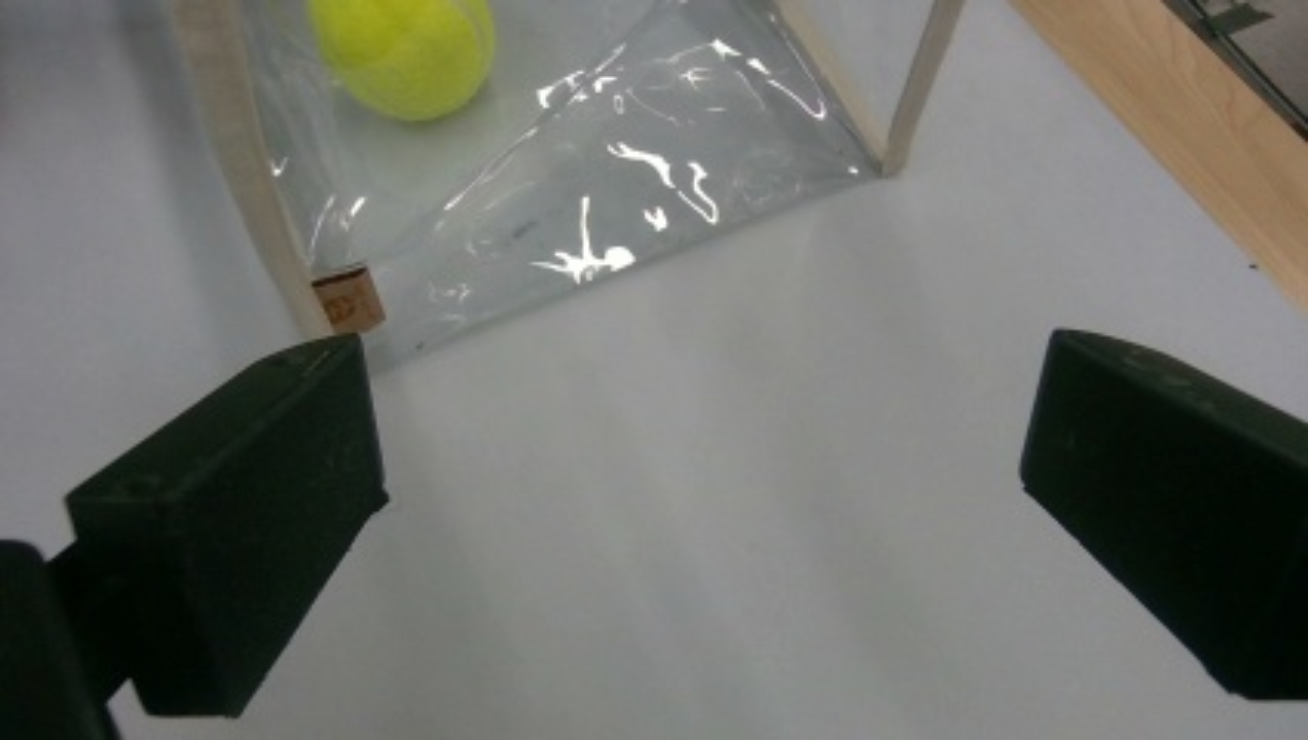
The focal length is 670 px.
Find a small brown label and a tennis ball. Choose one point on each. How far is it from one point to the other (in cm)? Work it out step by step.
Small brown label: at (347, 291), depth ≈ 20.6 cm
Tennis ball: at (405, 50), depth ≈ 24.2 cm
Offset in the image plane ≈ 9.2 cm
Depth offset = 24.2 - 20.6 = 3.6 cm
Straight-line distance = sqrt(offset in the image plane^2 + depth offset^2) = sqrt(9.2^2 + 3.6^2) = 9.9 cm
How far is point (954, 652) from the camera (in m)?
0.221
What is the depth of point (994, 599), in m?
0.226
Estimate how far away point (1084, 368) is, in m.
0.080
